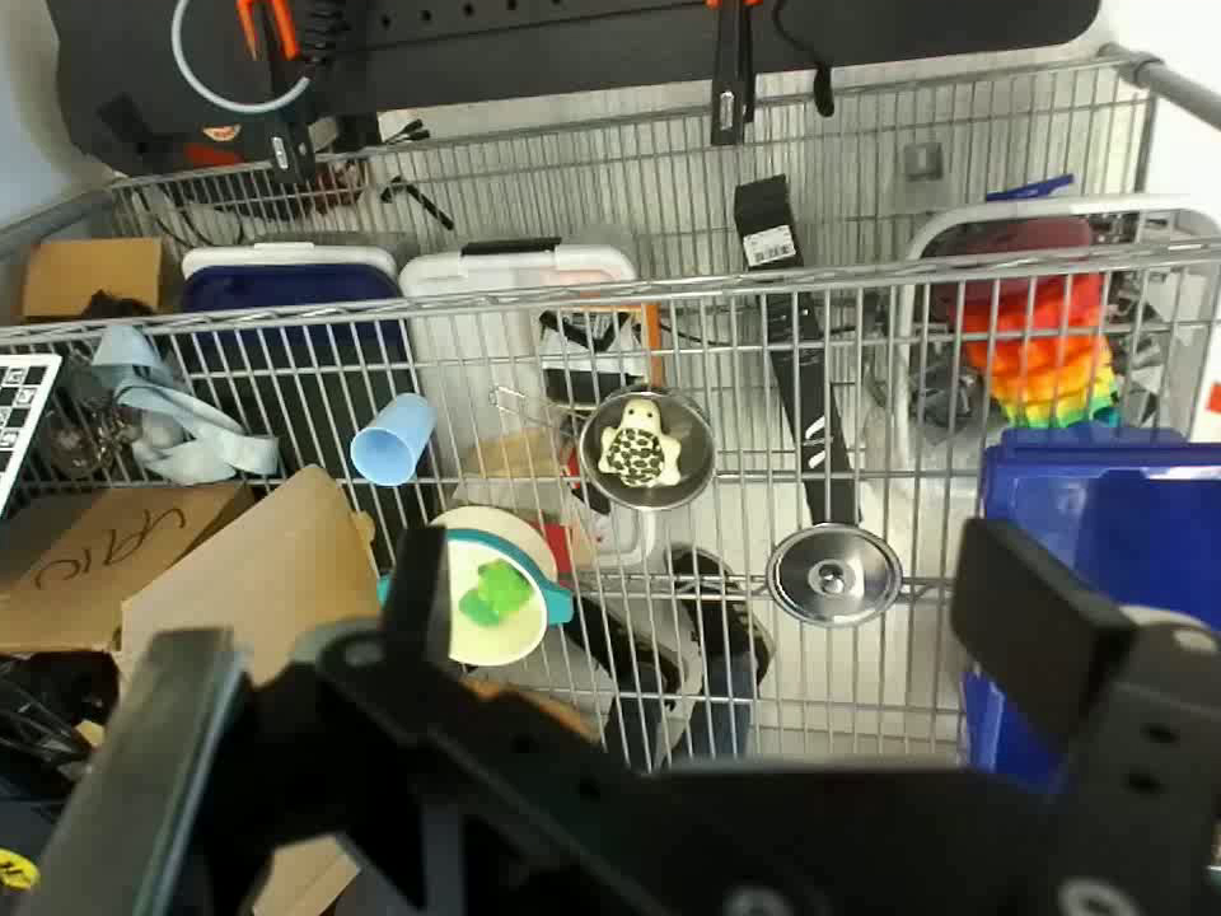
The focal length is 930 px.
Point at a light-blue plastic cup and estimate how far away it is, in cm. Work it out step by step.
Pixel: (393, 443)
Endpoints: (365, 426), (424, 451)
Apparent span = √((424 − 365)² + (451 − 426)²) = 64 px
True span ≈ 4.6 cm
Depth = focal length × true span / apparent span = 930 × 4.6 / 64 = 66.8 cm
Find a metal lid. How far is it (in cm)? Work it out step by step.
Pixel: (807, 579)
Endpoints: (767, 575), (902, 575)
Apparent span = 902 − 767 = 135 px
True span ≈ 9.7 cm
Depth = focal length × true span / apparent span = 930 × 9.7 / 135 = 66.8 cm
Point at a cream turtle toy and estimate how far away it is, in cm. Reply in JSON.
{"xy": [637, 451], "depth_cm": 66.3}
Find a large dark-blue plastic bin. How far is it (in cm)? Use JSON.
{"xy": [1126, 447], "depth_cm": 55.6}
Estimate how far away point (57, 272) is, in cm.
125.7
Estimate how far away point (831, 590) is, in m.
0.71
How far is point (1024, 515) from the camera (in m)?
0.58
